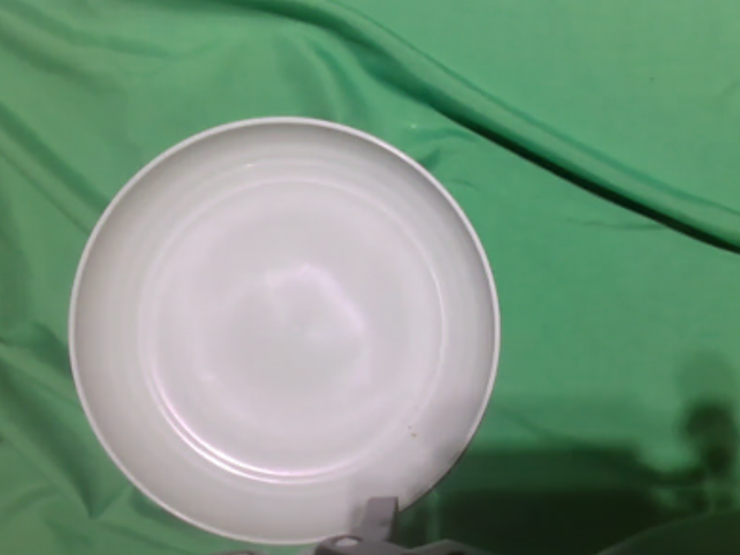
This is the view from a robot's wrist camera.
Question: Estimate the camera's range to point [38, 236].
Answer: 43.2 cm.

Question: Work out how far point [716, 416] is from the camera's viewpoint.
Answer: 40.8 cm.

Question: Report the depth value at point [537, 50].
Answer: 41.6 cm.

